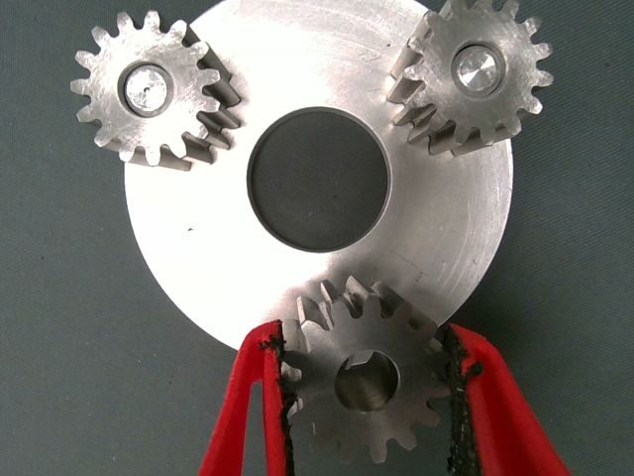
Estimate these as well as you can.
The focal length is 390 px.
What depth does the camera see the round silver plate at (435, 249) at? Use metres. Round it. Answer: 0.14 m
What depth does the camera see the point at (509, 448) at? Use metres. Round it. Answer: 0.07 m
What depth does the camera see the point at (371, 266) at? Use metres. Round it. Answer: 0.14 m
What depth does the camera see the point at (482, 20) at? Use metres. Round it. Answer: 0.10 m
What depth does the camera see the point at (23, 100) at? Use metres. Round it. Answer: 0.14 m
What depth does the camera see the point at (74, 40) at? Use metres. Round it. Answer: 0.14 m
